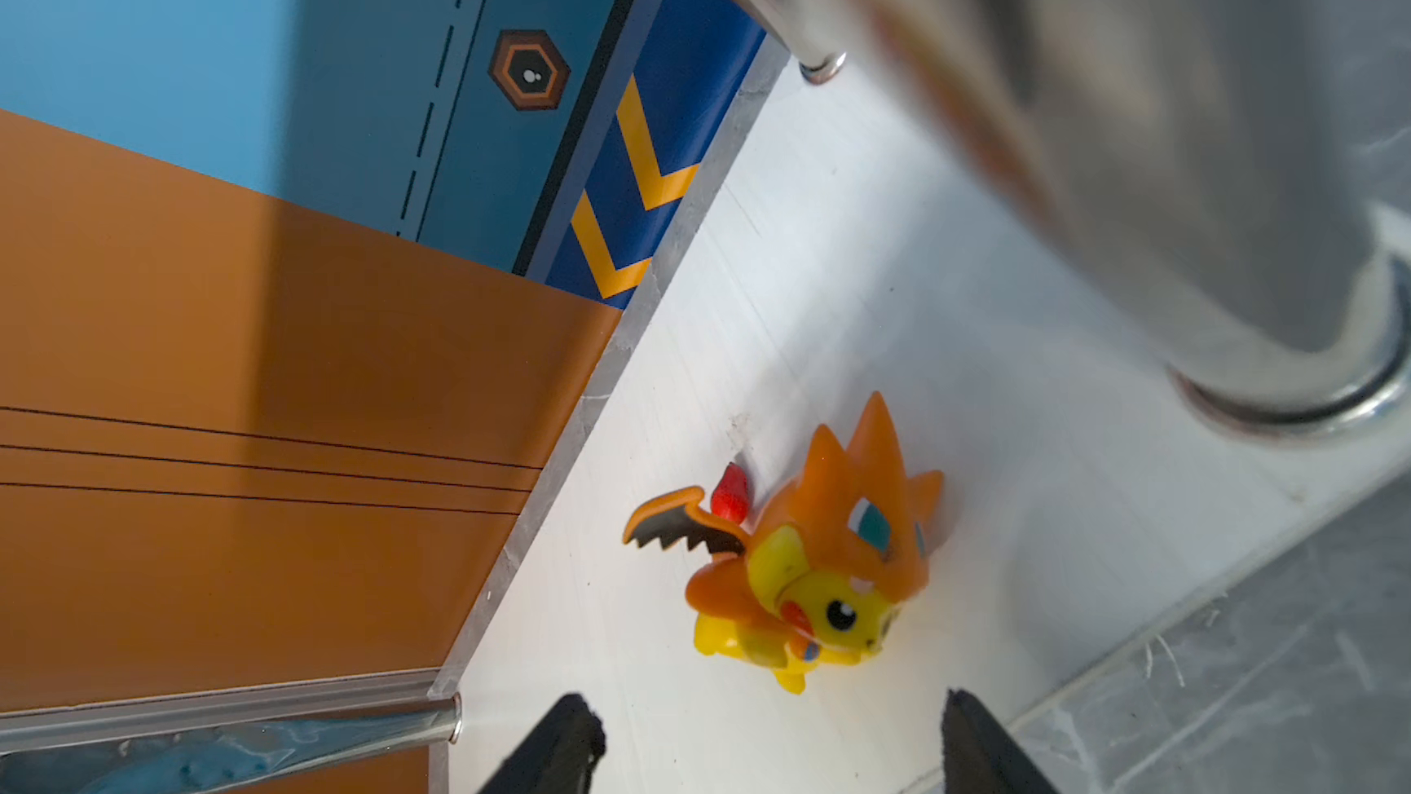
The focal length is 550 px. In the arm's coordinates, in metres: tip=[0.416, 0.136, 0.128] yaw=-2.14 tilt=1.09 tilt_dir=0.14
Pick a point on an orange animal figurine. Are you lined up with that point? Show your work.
Orange animal figurine: pixel (801, 591)
Going straight down, the gripper lands at: (927, 682)
Gap right in the picture: about -0.002 m
Gap up in the picture: about 0.019 m
Picture right, in the arm's axes = (cos(yaw), sin(yaw)) = (cos(-2.14), sin(-2.14)) = (-0.539, -0.842)
Picture up, in the arm's axes = (-sin(yaw), cos(yaw)) = (0.842, -0.539)
Move = gap right * picture right + gap up * picture up = -0.002 * (-0.539, -0.842) + 0.019 * (0.842, -0.539) = (0.017, -0.009) m
New position = tip + move = (0.416, 0.136) + (0.017, -0.009) = (0.433, 0.127) m
Length of the move = sqrt(0.017^2 + (-0.009)^2) = 0.019 m
Lined up (within 0.02 m)? 0.019 < 0.02, so yes
